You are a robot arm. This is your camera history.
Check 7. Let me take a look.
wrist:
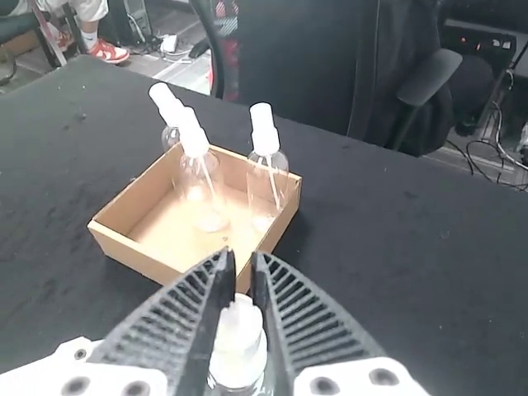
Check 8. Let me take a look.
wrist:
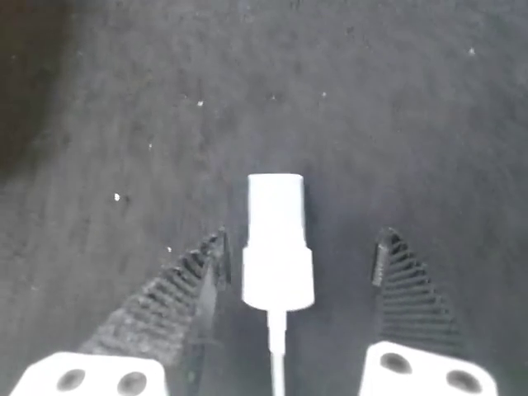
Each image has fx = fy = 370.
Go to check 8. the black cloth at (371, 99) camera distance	0.13 metres
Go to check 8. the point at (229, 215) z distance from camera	0.13 metres
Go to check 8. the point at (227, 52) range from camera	0.13 metres
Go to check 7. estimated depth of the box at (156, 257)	0.31 metres
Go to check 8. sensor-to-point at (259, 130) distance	0.13 metres
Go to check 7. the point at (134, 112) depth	0.51 metres
